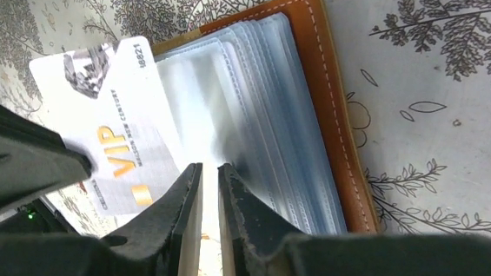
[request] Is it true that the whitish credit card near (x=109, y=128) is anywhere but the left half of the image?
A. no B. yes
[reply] A
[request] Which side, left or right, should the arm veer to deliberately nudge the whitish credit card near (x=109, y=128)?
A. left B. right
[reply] A
